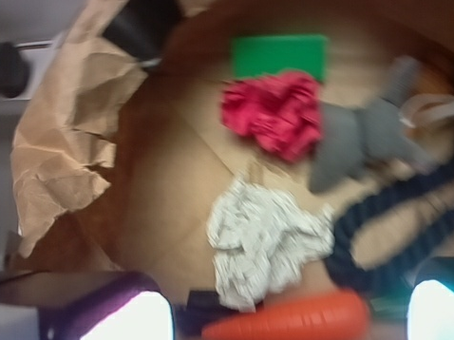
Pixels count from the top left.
- Tell me the width of the white paper in the real world. Answer in centimetres.
- Just about 6.2 cm.
